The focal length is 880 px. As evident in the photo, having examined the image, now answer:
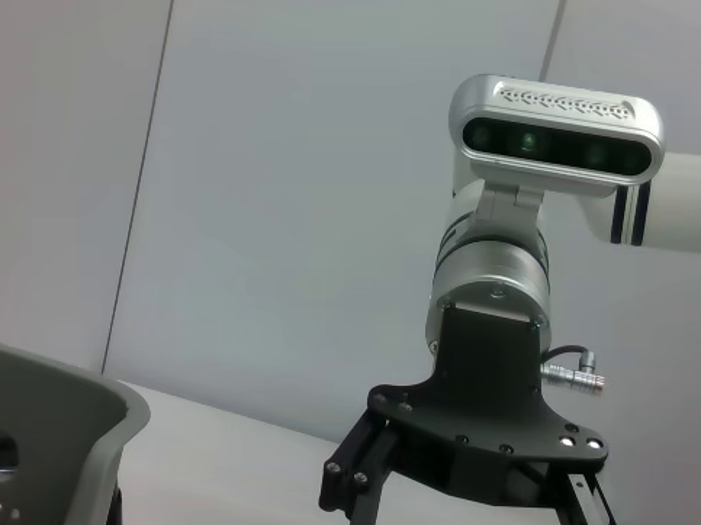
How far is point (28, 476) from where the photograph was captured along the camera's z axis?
0.407 m

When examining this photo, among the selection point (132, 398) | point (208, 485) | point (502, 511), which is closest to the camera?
point (132, 398)

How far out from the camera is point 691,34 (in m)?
0.824

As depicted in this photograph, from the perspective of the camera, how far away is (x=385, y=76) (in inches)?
34.32

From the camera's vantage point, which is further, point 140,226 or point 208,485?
point 140,226

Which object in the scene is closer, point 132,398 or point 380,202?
point 132,398

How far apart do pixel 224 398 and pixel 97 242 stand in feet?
0.706

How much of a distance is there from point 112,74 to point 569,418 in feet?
1.789

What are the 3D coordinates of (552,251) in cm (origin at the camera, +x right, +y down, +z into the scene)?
(19.4, -1.1, 86.7)

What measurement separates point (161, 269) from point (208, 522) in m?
0.339

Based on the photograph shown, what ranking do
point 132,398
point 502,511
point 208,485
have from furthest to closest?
point 502,511 → point 208,485 → point 132,398

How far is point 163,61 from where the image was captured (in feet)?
2.968

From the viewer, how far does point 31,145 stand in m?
0.701

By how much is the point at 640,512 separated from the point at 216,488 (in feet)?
1.351

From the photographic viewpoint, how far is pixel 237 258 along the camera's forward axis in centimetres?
92.7

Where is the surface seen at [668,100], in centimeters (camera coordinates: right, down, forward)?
(29.0, -14.8, 83.3)

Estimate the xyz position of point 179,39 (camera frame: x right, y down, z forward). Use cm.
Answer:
(-17.5, -22.8, 89.8)

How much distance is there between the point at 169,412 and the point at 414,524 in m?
0.273

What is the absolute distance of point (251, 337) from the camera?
935mm

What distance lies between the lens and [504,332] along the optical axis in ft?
1.223

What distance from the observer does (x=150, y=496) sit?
2.303 feet

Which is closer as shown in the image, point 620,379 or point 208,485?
point 208,485

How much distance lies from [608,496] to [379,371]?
0.817 feet
